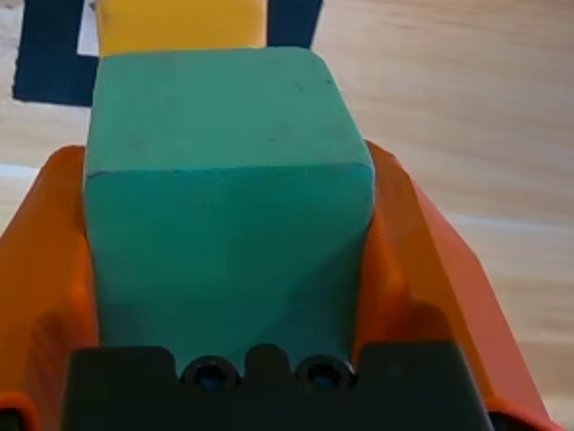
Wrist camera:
From the lens, the spot at pixel (545, 196) is about 32.7 cm away.
The distance from the spot at pixel (503, 93) to the green cube near (227, 190) is 21.4 cm.
Of the two, the spot at pixel (503, 93) and the yellow cube near (180, 6), the one nearest the camera is the yellow cube near (180, 6).
From the viewpoint of this photo, the spot at pixel (93, 64) is 25.6 cm away.
